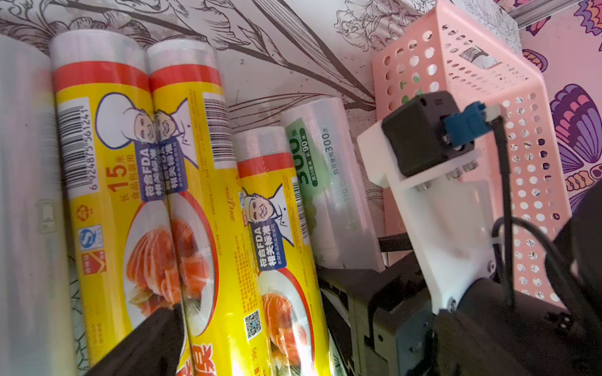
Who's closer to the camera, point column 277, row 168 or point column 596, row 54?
point column 277, row 168
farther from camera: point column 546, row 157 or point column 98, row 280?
point column 546, row 157
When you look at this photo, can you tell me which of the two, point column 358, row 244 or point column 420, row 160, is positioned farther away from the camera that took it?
point column 358, row 244
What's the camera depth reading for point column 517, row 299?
approximately 137 mm
